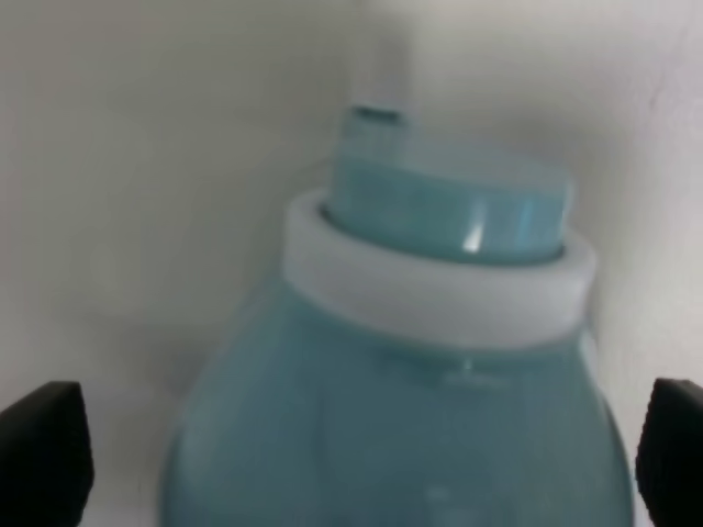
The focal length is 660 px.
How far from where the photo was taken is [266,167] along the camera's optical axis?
0.139m

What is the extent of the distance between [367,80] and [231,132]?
0.099 ft

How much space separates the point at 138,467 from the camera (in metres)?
0.168

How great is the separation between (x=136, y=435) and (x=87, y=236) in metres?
0.051

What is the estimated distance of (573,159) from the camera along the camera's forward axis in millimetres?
129

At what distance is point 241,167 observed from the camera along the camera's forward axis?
5.51 inches

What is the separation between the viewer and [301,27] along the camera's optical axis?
0.128 metres

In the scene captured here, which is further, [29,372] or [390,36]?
[29,372]

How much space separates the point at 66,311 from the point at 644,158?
129 mm

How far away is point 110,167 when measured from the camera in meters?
0.143

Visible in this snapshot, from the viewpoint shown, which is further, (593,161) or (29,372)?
(29,372)

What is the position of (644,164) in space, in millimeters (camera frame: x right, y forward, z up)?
(56, 128, 20)

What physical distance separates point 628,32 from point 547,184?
0.030 meters

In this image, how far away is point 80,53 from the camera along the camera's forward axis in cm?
13.5

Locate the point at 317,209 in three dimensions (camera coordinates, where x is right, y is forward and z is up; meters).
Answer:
(-0.007, 0.138, 0.012)

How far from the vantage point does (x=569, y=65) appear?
12.4 centimetres

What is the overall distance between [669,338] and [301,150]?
86 millimetres

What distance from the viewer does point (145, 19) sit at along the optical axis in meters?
0.131

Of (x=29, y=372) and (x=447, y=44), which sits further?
(x=29, y=372)

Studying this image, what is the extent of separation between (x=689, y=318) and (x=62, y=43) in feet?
0.455

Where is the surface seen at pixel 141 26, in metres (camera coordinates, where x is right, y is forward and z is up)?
(-0.041, 0.131, 0.047)
